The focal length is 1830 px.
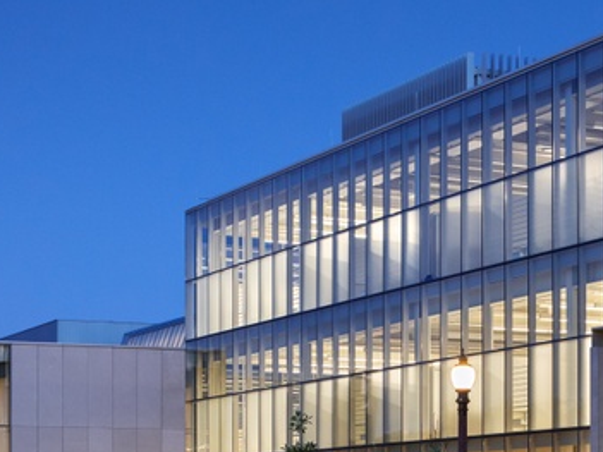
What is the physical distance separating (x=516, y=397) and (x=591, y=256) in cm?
506

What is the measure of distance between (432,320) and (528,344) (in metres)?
5.84

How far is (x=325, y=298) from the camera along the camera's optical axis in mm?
57051

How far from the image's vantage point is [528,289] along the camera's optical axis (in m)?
44.6

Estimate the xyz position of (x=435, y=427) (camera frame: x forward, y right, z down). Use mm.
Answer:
(49317, 3625, 5443)

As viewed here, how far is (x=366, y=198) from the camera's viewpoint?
54.5 meters

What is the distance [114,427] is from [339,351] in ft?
52.9

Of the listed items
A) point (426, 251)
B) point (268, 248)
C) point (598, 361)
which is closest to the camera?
point (598, 361)

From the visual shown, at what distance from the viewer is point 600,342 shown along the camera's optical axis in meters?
40.7

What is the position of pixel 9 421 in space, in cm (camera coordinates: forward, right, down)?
(6838, -1080, 727)

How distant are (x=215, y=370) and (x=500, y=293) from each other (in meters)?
21.8

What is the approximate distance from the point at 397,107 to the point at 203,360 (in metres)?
13.0

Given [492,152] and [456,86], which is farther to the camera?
[456,86]

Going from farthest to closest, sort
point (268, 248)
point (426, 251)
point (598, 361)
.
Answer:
point (268, 248) > point (426, 251) > point (598, 361)

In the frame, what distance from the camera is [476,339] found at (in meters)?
47.2

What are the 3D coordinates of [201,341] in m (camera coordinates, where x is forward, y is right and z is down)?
(67.31, -3.64, 4.22)

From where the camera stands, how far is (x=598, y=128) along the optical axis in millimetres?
41873

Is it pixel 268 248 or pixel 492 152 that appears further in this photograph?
pixel 268 248

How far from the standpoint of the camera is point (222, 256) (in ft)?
216

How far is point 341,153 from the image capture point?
5639cm

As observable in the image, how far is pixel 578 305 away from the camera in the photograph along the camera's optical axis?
4205 centimetres

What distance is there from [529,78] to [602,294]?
681 cm

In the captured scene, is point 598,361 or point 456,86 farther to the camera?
point 456,86
